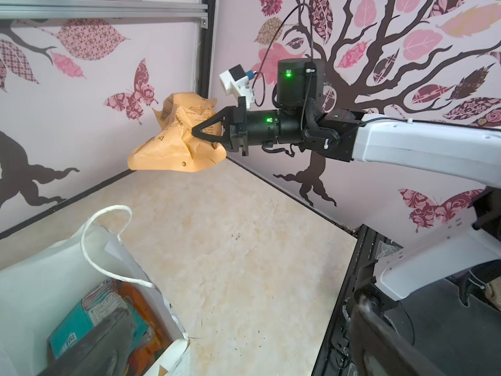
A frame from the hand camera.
Suppose a sheet of paper hides the photo's right half. Would most of the teal packet at x=79, y=321 be hidden? Answer: No.
When the gripper slides sideways to push the teal packet at x=79, y=321, which side of the gripper trails, left or right, from the camera's view? Answer: Right.
To slide the orange packet at x=146, y=311 to the nearest side edge of the photo, which way should it move, right or left? Answer: Left.
